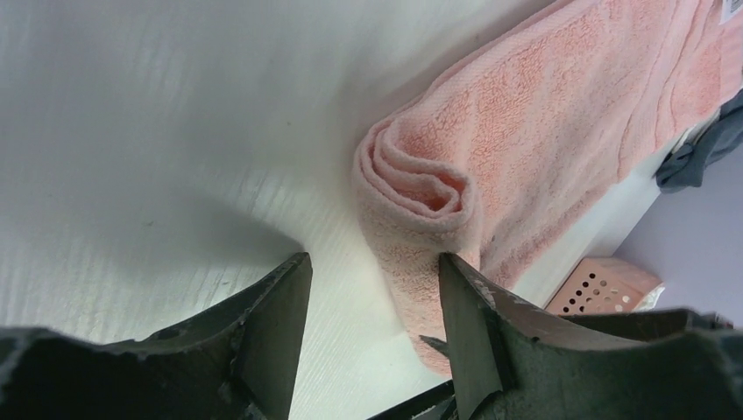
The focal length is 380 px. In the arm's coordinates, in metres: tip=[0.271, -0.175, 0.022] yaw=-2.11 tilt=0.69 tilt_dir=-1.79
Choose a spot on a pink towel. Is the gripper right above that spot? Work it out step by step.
Pink towel: at (486, 165)
Where the gripper would land: (346, 234)
Offset right in the picture ≈ 0.068 m
Offset up in the picture ≈ 0.014 m
Picture right, in the arm's axes = (cos(yaw), sin(yaw)) = (cos(-2.11), sin(-2.11)) = (-0.513, -0.858)
Picture up, in the arm's axes = (-sin(yaw), cos(yaw)) = (0.858, -0.513)
Move = offset right × picture right + offset up × picture up = 0.068 × (-0.513, -0.858) + 0.014 × (0.858, -0.513) = (-0.023, -0.066) m
Target = tip + move = (0.271, -0.175) + (-0.023, -0.066) = (0.248, -0.241) m
Length of the move = √((-0.023)² + (-0.066)²) = 0.070 m
Lined up (within 0.02 m)? 0.070 ≥ 0.02, so no
